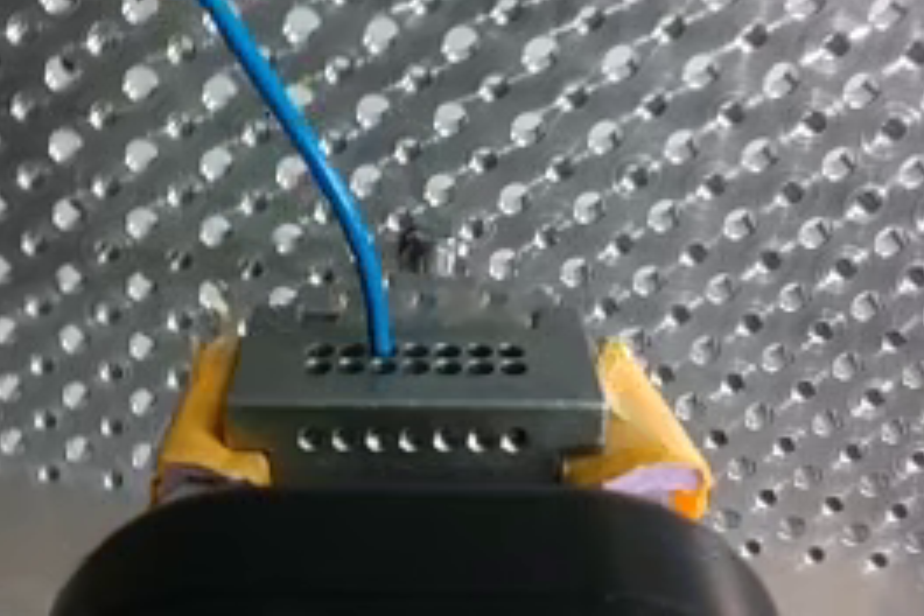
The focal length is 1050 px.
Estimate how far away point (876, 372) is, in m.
0.301
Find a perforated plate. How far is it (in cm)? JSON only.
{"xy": [698, 29], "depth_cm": 25.8}
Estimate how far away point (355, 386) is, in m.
0.117
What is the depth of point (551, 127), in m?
0.271
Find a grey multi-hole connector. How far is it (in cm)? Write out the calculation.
Position in the image: (470, 411)
Edges: (229, 397), (600, 397)
Span in the image = 600 - 229 = 371 px
Actual span ≈ 4.1 cm
Distance = focal length · actual span / span in the image = 1050 · 4.1 / 371 = 11.6 cm
